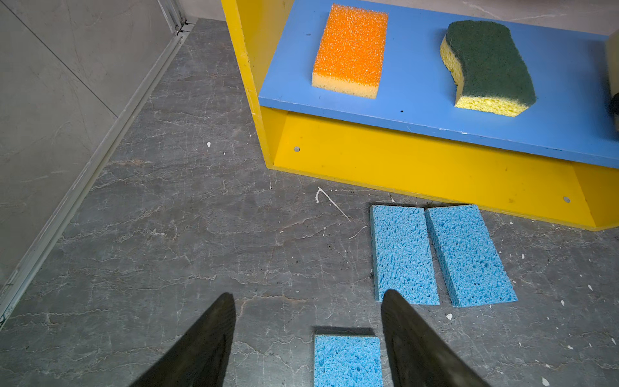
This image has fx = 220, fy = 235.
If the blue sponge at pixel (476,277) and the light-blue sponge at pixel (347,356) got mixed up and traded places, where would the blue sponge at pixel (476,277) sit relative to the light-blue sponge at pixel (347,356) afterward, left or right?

left

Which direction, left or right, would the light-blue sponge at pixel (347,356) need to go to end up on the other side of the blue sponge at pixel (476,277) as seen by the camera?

right

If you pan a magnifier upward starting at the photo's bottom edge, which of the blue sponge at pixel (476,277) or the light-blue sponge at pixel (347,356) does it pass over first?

the light-blue sponge

